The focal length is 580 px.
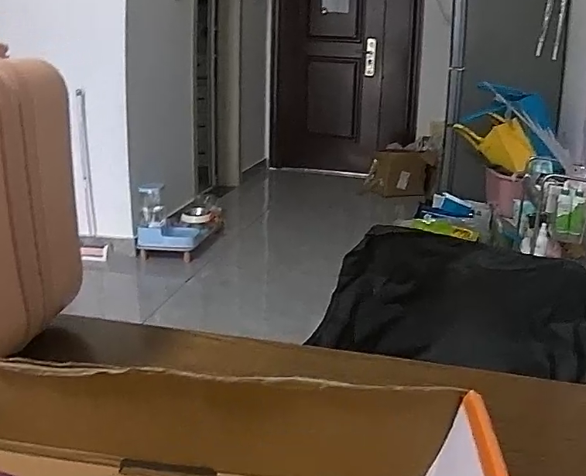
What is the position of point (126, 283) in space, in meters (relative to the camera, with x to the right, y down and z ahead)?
(-0.769, 0.195, 2.590)

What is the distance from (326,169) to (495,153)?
8.122 feet

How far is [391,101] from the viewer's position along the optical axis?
4.479 m

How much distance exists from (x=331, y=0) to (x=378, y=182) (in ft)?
5.099

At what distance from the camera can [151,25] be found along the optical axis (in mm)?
2724

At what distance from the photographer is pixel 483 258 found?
3.428ft

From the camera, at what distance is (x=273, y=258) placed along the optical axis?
2927 millimetres

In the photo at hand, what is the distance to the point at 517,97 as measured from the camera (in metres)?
2.393

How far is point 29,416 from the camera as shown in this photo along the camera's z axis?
0.305 metres

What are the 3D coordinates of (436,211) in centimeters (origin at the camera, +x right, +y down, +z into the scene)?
(68.2, -13.9, 271.6)

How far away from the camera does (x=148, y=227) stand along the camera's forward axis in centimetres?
284.1

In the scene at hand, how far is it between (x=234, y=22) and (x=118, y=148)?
1.551 meters

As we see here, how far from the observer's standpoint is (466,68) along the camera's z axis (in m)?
2.618

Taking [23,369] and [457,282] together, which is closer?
[23,369]

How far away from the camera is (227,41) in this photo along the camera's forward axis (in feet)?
12.350

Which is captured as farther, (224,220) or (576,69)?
(224,220)

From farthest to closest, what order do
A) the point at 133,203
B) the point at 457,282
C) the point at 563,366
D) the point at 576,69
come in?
the point at 133,203 → the point at 576,69 → the point at 457,282 → the point at 563,366

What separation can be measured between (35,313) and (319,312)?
2.003 meters

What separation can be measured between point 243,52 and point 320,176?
1210 millimetres

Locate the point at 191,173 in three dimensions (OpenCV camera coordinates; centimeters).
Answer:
(-60.6, -39.7, 343.7)

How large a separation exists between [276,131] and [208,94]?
121.6cm

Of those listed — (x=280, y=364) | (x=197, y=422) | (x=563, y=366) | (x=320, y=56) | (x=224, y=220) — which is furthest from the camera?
(x=320, y=56)

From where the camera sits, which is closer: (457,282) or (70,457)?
(70,457)
